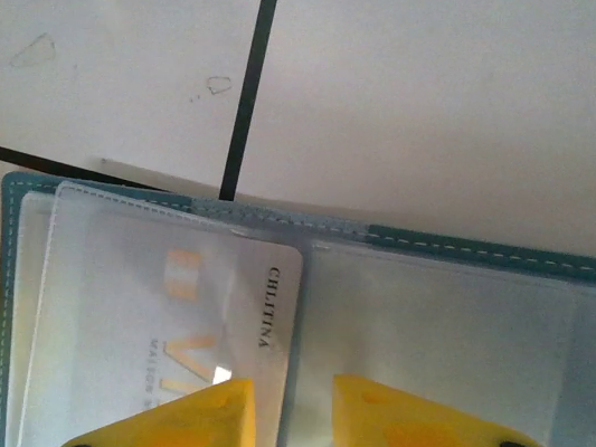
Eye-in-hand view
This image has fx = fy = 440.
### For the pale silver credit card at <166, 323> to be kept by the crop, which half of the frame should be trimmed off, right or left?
right

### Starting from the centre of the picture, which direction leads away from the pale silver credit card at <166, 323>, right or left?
right

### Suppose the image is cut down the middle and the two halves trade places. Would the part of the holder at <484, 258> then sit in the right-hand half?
no

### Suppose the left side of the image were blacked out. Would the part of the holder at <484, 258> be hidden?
no

